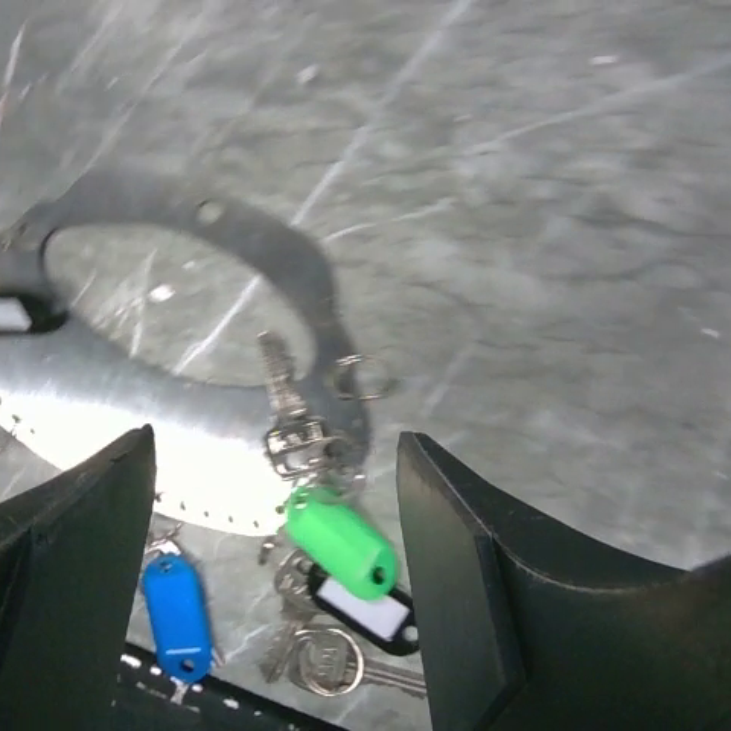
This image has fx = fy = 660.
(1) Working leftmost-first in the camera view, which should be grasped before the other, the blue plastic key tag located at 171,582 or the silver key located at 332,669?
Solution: The blue plastic key tag
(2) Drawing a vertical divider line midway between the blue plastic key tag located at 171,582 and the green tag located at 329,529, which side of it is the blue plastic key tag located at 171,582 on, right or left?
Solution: Left
